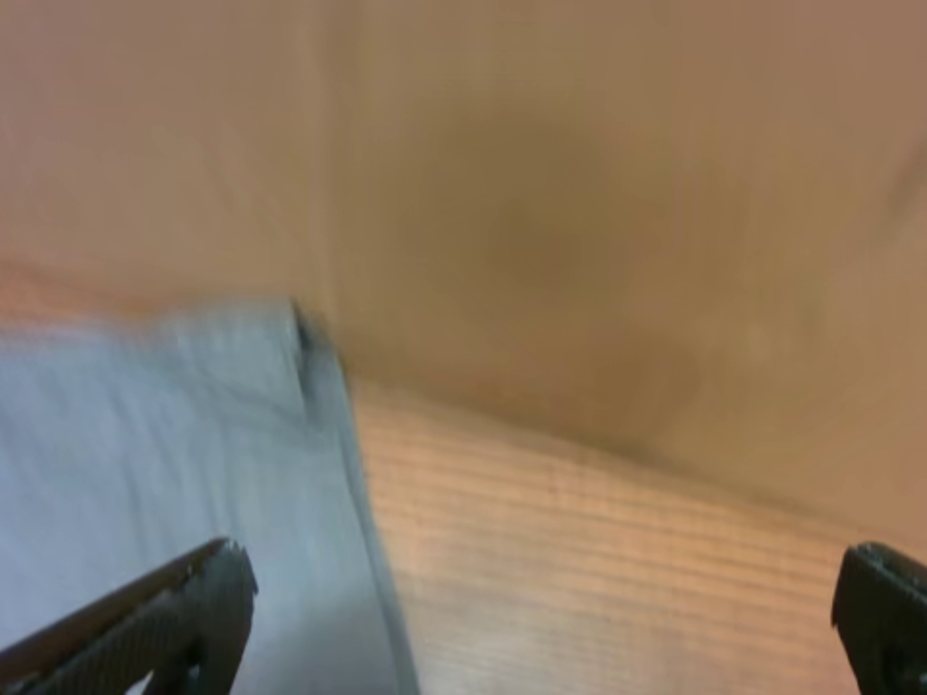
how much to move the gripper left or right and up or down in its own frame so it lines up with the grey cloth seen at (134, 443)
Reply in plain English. Shift 16.1 centimetres left and 6.5 centimetres down.
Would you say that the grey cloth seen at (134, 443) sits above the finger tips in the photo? Yes.
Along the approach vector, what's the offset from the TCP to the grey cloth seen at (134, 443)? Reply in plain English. 13.3 centimetres forward.
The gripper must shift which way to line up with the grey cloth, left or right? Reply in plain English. Hmm, left.
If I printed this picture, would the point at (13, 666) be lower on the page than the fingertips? Yes.
